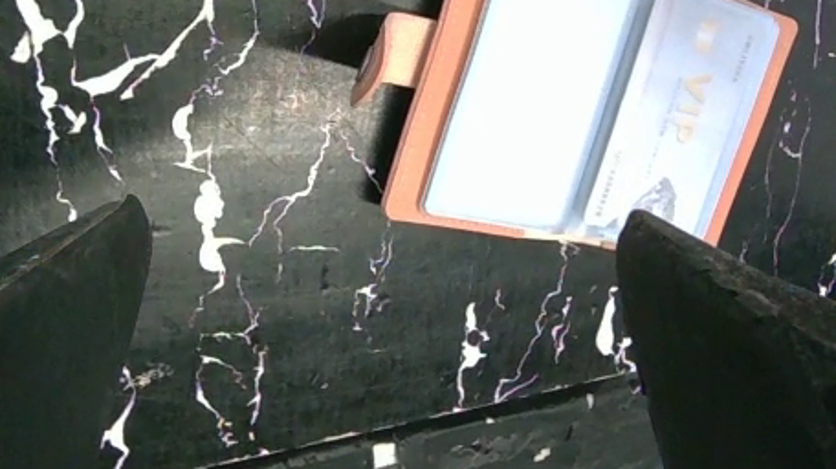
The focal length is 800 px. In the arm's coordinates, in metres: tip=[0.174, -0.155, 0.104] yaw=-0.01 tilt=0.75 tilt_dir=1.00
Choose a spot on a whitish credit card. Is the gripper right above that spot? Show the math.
Whitish credit card: pixel (708, 41)
Going straight down, the gripper lands at: (241, 114)
Error right in the picture ≈ 0.167 m
Error up in the picture ≈ 0.013 m
Picture right, in the arm's axes = (cos(yaw), sin(yaw)) = (cos(-0.01), sin(-0.01)) = (1.000, -0.010)
Picture up, in the arm's axes = (-sin(yaw), cos(yaw)) = (0.010, 1.000)
Move = error right × picture right + error up × picture up = 0.167 × (1.000, -0.010) + 0.013 × (0.010, 1.000) = (0.167, 0.011) m
Goal = tip + move = (0.174, -0.155) + (0.167, 0.011) = (0.341, -0.144) m
Distance to move = √(0.167² + 0.011²) = 0.167 m
Lined up (within 0.02 m)? 0.167 ≥ 0.02, so no
